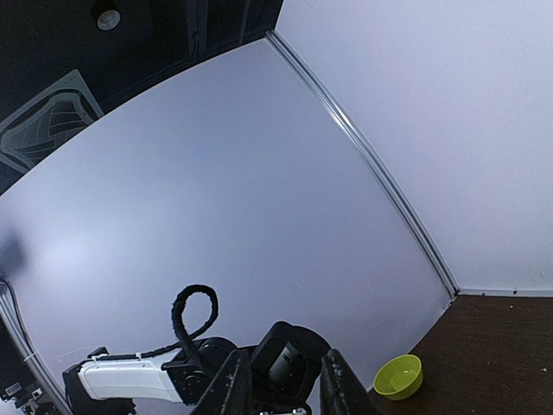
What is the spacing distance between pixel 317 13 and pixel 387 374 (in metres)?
0.868

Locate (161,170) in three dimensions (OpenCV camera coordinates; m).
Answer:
(-0.279, -0.080, 0.643)

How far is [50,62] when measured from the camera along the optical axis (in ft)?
4.549

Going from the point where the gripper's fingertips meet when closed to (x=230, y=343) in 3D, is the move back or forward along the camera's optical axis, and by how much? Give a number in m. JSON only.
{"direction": "forward", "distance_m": 0.225}

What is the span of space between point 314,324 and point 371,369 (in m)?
0.212

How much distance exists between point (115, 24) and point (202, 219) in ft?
5.700

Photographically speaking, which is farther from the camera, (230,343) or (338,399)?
(230,343)

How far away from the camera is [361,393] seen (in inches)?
2.46

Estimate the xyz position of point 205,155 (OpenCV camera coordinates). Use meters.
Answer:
(-0.179, -0.118, 0.673)

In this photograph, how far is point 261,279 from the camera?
0.644m

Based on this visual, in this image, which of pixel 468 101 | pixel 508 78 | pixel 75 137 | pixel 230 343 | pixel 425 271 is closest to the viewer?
pixel 230 343

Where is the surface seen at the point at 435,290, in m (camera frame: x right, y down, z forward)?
(0.445, 0.245, 0.736)

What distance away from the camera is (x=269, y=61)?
0.766m

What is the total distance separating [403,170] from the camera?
0.696 meters

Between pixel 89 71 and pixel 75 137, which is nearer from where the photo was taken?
pixel 75 137

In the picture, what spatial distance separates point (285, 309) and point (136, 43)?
2.156 meters

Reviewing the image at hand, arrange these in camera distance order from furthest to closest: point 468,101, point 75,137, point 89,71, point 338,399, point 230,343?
1. point 89,71
2. point 75,137
3. point 468,101
4. point 230,343
5. point 338,399

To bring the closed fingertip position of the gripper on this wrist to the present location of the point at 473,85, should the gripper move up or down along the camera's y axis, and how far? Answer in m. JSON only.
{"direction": "up", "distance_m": 0.265}

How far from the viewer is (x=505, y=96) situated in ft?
1.195

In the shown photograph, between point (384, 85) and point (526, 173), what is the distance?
0.356 m

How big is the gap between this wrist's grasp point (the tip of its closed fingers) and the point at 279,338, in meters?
0.186

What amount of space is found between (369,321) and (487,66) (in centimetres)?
62.0

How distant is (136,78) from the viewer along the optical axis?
2043mm

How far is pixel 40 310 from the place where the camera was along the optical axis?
506mm

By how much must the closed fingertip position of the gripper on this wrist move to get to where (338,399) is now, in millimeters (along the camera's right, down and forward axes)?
(13, -5, -29)

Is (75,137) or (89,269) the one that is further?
(75,137)

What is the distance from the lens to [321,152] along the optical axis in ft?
2.434
